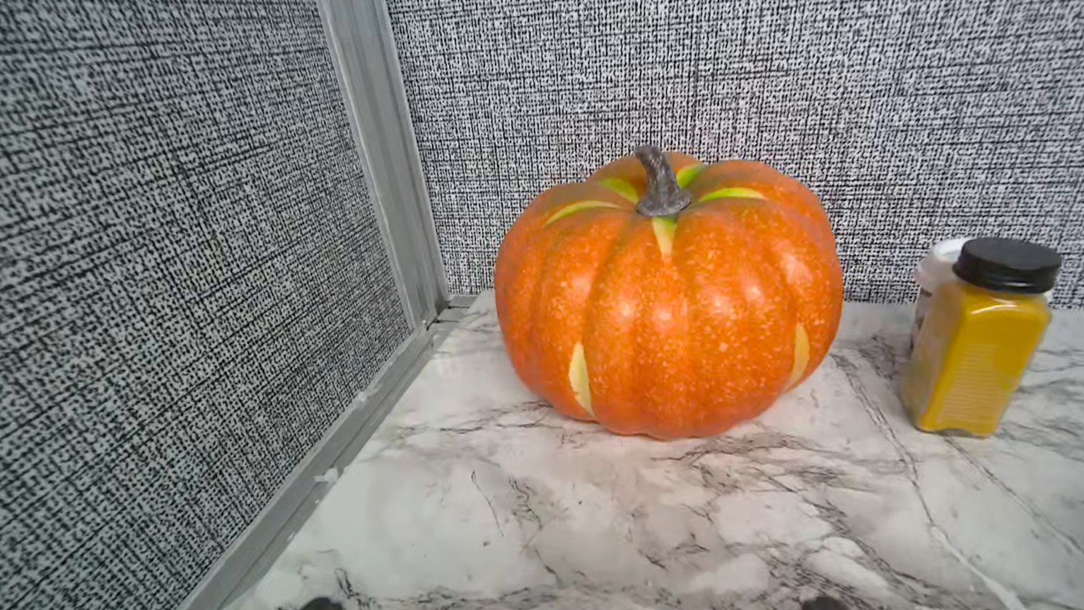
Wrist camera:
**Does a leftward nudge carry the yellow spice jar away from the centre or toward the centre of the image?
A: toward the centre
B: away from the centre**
A

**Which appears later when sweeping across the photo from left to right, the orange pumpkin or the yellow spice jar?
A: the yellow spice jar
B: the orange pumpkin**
A

